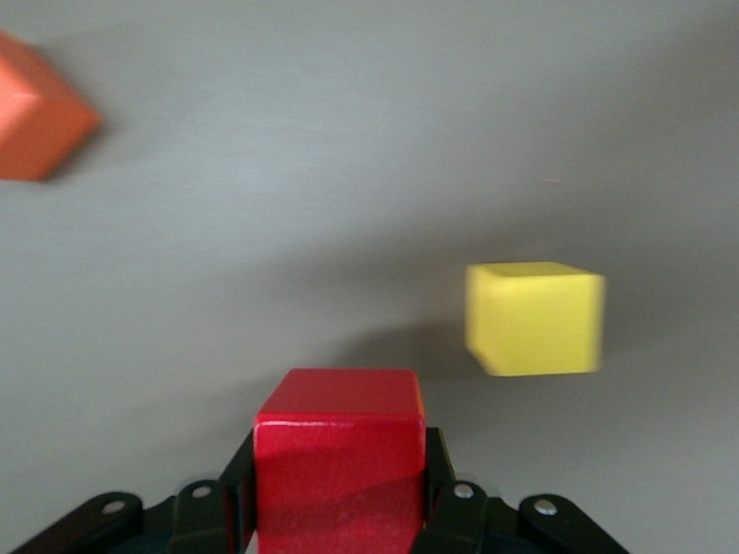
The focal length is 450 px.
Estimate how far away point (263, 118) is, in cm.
23.2
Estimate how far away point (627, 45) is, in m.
0.23
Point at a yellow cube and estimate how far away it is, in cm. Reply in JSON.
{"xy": [535, 312], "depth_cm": 21.1}
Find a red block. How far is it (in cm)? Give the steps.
Position in the image: (340, 433)
Opposite edges: (255, 461), (424, 461)
Size in the image = 424 − 255 = 169 px
Physical size ≈ 4.8 cm
Distance = focal length × physical size / size in the image = 450 × 4.8 / 169 = 12.8 cm
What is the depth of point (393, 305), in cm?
25.6
